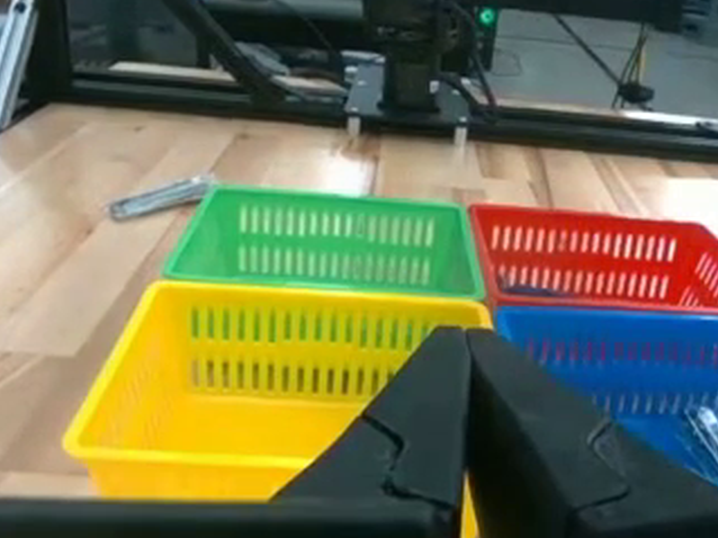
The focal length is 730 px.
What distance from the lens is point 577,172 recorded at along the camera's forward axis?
0.68 meters

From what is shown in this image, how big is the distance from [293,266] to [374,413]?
375mm

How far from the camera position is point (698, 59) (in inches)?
197.78

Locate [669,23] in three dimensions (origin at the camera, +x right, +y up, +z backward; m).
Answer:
(0.459, 0.362, -1.029)

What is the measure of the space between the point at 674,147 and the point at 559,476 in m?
0.75

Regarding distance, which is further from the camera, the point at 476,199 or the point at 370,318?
the point at 476,199

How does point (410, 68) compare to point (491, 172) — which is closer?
point (491, 172)

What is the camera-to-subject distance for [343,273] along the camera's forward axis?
449 millimetres

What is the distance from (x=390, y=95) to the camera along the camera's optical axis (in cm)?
73.7

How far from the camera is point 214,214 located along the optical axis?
0.43 meters

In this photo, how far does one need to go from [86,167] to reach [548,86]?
2755 millimetres

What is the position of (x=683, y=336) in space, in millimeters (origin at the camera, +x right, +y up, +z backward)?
(154, -32, -338)

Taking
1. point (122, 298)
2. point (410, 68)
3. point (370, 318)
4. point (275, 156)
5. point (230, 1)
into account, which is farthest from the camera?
point (230, 1)

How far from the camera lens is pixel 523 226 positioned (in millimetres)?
439

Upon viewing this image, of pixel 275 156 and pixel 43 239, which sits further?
pixel 275 156

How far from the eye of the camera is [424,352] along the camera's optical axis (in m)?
0.10

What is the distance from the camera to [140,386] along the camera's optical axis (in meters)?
0.30

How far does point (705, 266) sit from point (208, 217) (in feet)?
0.96

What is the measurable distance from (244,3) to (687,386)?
853 millimetres

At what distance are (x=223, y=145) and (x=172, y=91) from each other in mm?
130

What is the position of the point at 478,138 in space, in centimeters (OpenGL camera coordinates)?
(12.4, 13.5, -74.2)

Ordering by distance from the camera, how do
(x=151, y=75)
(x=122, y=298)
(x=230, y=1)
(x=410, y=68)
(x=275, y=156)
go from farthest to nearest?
(x=230, y=1) → (x=151, y=75) → (x=410, y=68) → (x=275, y=156) → (x=122, y=298)

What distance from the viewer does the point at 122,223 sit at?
51.6cm
